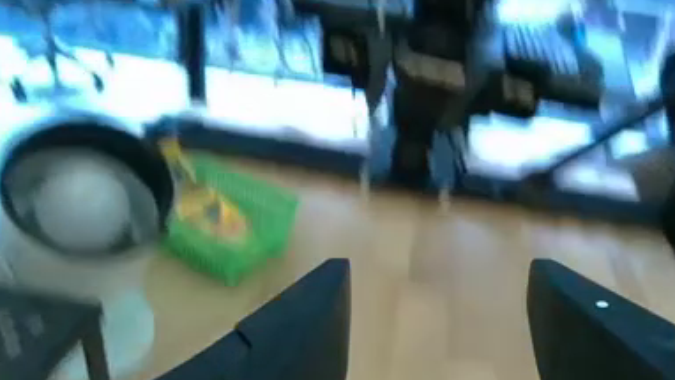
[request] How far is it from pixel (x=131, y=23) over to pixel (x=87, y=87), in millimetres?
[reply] ~490 mm.
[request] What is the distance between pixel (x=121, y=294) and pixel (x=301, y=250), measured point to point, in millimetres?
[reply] ~232 mm.
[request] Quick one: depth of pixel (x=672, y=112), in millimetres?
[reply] ~684 mm.
